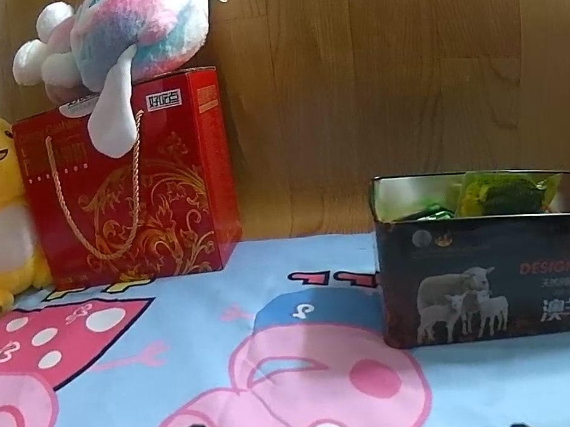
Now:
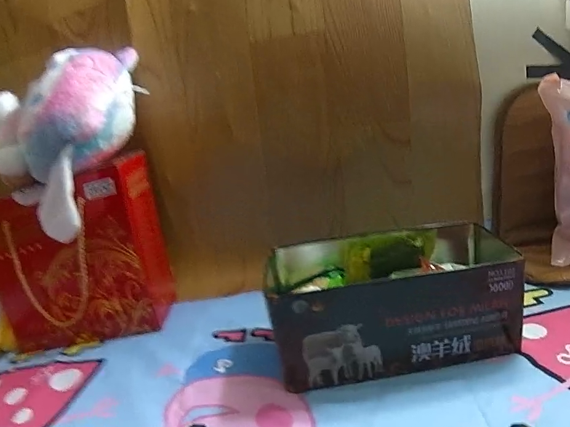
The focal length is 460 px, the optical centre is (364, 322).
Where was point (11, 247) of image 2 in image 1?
[53, 166]
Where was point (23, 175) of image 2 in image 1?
[73, 85]
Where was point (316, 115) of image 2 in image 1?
[417, 42]
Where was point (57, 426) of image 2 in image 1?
[92, 373]
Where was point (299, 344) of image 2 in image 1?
[414, 287]
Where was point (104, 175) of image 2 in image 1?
[170, 86]
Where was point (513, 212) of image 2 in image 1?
out of view
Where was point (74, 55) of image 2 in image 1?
out of view
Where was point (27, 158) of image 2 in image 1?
[79, 64]
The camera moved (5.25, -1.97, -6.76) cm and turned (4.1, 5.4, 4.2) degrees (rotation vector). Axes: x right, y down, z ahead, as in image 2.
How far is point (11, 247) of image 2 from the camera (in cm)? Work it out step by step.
In image 1: (53, 166)
Lens distortion: too large to triangulate
Estimated depth ≈ 41.0 cm
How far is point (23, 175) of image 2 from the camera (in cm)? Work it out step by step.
In image 1: (73, 85)
Lens distortion: too large to triangulate
Estimated depth ≈ 38.2 cm
